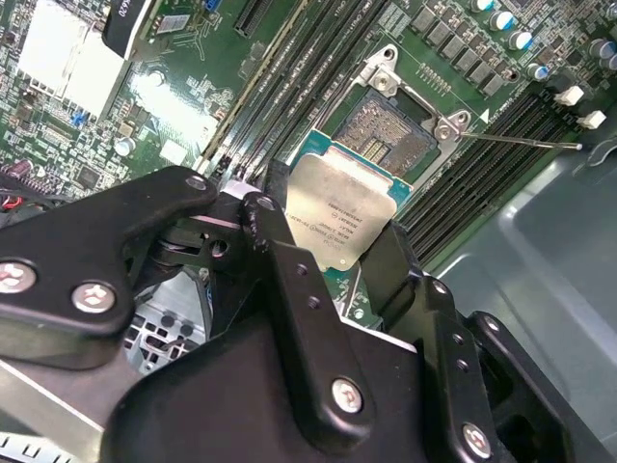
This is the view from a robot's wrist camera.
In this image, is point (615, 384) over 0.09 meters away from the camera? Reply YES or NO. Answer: YES
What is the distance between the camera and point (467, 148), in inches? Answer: The camera is 8.9 inches from point (467, 148).
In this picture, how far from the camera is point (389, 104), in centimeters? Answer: Around 21.0 centimeters.
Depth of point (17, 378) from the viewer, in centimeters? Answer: Point (17, 378) sits about 5.5 centimeters away.
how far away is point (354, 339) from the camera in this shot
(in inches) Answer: It's about 3.4 inches away.
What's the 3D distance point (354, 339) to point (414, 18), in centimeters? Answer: My estimate is 17.4 centimeters.
